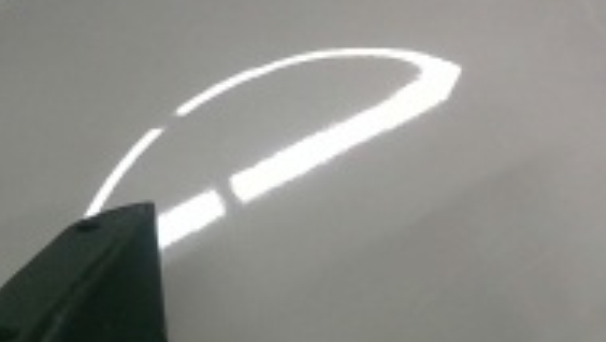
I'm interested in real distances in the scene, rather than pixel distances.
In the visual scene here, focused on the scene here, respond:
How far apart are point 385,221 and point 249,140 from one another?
3.0 cm

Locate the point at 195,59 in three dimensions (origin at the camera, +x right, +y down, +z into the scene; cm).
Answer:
(-2.0, -2.1, 13.3)

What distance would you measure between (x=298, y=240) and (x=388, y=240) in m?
0.017

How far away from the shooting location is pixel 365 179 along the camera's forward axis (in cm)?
13.3

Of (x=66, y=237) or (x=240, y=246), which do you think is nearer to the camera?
(x=66, y=237)

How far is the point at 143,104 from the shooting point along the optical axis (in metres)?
0.130

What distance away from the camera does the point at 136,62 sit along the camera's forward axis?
0.130 meters

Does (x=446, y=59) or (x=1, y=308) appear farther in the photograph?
(x=446, y=59)

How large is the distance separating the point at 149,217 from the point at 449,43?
77mm

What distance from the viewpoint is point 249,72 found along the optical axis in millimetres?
136

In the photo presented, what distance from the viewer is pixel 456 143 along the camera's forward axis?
137 mm

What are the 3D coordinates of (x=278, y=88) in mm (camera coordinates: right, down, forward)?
(-4, -16, 136)

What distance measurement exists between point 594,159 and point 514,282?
31 millimetres

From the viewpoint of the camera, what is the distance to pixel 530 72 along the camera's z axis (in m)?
0.140

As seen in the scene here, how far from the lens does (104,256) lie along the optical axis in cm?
8.0

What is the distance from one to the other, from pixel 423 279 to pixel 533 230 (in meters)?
0.025

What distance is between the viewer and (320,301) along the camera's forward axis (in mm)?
125

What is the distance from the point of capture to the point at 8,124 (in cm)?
12.1

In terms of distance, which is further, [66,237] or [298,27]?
[298,27]

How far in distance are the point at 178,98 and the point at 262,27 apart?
21mm

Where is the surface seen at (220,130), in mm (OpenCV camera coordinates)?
(-15, -7, 133)
